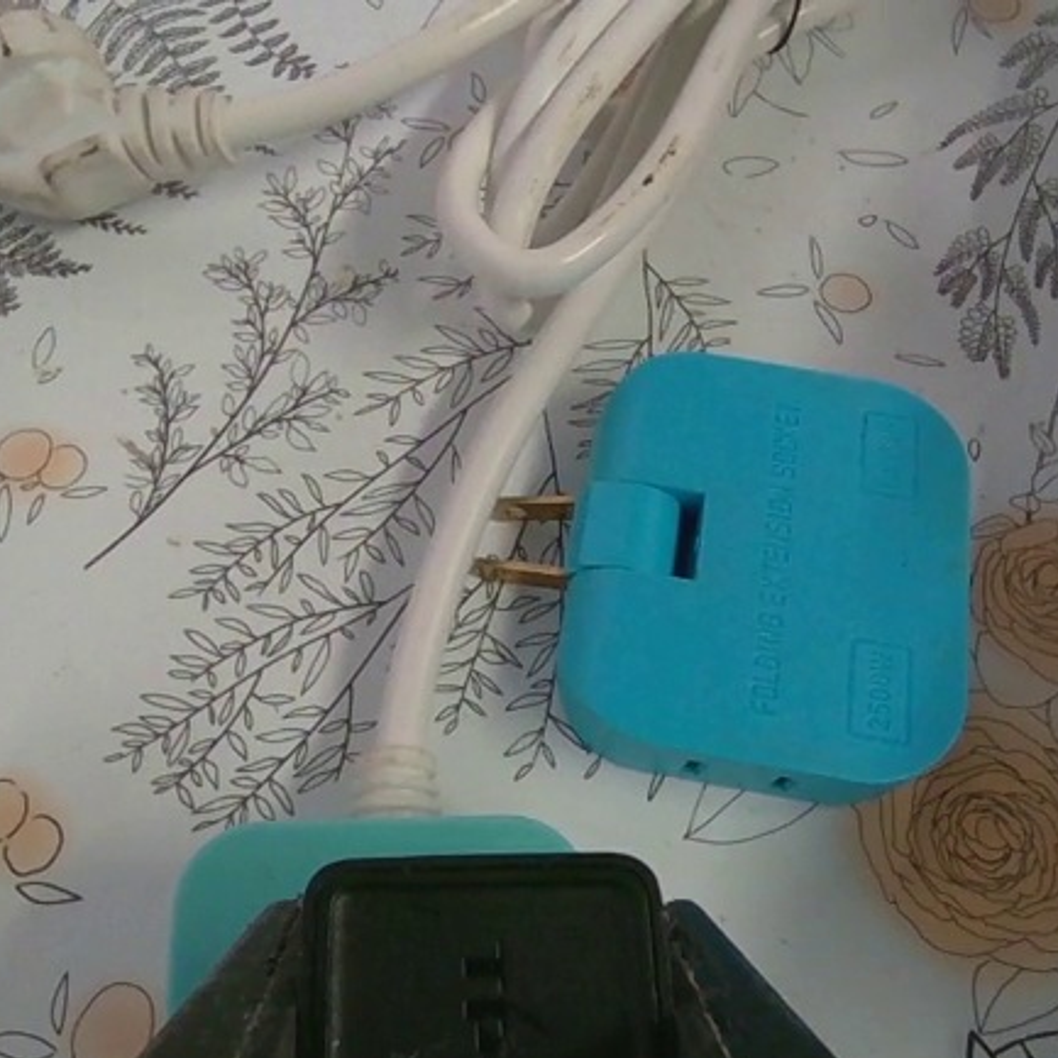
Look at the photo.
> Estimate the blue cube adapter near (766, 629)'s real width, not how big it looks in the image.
5.8cm.
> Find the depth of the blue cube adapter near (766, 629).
15.0cm.
